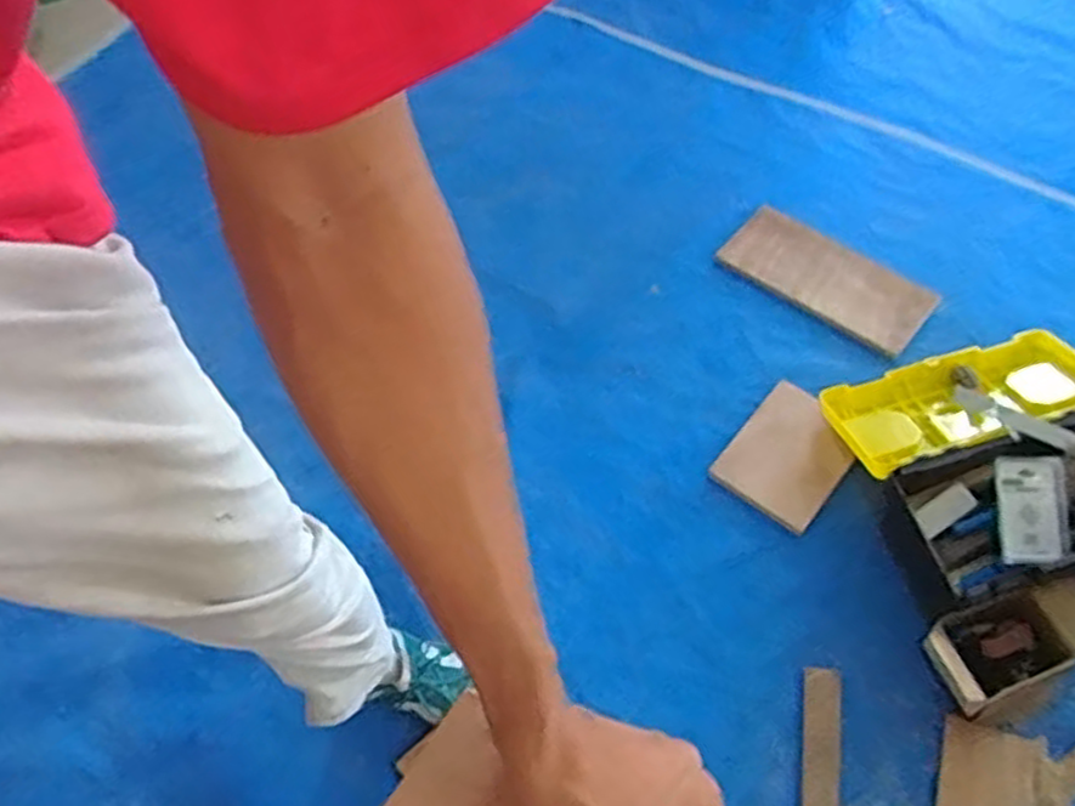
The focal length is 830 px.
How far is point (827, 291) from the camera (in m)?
1.48
